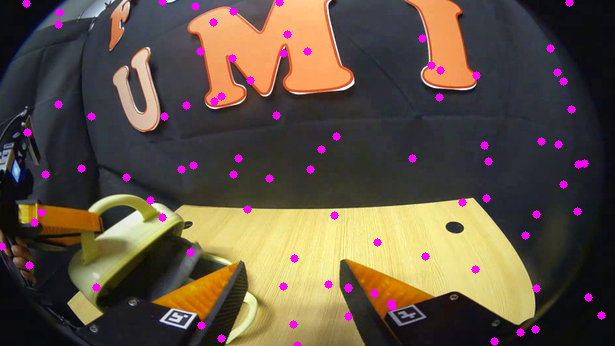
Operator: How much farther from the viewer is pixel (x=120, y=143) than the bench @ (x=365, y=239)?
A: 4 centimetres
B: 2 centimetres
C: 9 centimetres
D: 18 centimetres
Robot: C: 9 centimetres
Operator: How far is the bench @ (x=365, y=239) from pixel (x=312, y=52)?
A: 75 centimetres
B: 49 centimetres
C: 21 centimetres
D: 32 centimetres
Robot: B: 49 centimetres
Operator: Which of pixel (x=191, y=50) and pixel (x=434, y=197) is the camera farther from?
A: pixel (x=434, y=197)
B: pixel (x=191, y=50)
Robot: A: pixel (x=434, y=197)
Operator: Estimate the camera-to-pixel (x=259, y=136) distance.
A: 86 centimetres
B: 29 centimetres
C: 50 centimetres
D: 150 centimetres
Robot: C: 50 centimetres
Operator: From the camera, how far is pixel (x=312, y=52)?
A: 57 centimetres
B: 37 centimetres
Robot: B: 37 centimetres
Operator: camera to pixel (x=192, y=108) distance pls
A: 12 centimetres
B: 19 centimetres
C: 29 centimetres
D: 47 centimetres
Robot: D: 47 centimetres
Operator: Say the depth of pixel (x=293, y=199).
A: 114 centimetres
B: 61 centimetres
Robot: B: 61 centimetres
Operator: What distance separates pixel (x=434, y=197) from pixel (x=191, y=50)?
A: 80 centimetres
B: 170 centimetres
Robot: A: 80 centimetres
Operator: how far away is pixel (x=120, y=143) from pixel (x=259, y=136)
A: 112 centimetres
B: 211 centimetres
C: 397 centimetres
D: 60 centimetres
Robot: D: 60 centimetres
